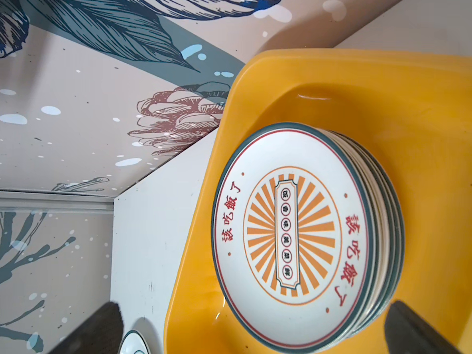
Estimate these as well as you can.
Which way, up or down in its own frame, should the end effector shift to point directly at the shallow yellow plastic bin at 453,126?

up

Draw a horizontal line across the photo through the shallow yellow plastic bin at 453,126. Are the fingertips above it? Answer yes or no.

no

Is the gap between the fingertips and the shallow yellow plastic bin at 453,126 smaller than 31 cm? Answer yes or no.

yes

